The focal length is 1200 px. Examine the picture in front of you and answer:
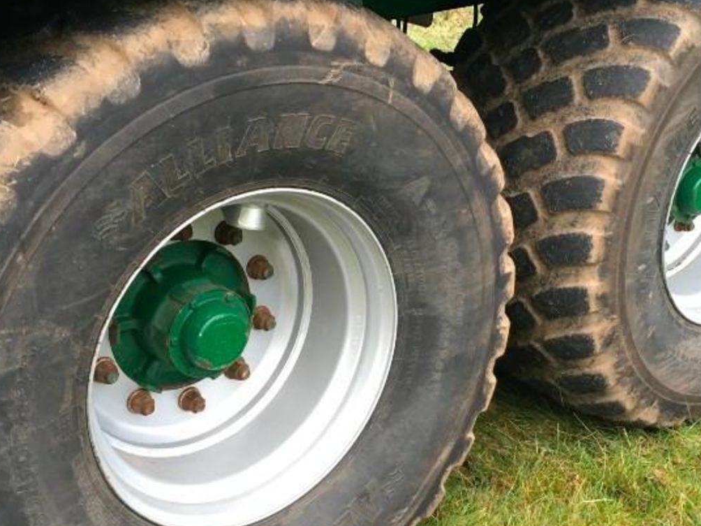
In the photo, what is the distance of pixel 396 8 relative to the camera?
2.83m

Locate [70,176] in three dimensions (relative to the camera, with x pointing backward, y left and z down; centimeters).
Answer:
(-172, 40, -12)

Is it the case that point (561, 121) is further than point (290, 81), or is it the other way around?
point (561, 121)

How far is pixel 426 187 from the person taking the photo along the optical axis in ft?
7.13

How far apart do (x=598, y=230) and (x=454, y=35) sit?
13.9 feet

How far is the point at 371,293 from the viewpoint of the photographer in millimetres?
2308

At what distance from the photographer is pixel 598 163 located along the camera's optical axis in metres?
2.52

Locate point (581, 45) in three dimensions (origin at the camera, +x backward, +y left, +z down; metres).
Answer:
(-2.60, -0.51, -0.48)

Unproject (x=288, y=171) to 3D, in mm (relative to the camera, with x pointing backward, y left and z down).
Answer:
(-2006, 104, -153)

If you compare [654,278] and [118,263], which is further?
[654,278]

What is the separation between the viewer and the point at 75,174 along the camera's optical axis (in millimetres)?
1720

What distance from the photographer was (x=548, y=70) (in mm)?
2629

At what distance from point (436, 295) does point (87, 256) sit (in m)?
0.76

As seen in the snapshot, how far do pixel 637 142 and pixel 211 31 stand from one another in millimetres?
1088

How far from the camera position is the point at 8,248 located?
1.69 metres

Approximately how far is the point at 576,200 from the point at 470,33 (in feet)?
1.92

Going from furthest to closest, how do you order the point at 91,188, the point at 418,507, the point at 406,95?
the point at 418,507
the point at 406,95
the point at 91,188

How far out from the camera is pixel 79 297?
1.81 meters

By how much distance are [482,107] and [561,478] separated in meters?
0.90

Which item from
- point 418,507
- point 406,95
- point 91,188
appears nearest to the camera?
point 91,188

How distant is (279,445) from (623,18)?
1175 millimetres

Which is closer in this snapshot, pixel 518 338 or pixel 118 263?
pixel 118 263

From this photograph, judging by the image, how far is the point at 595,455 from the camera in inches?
115
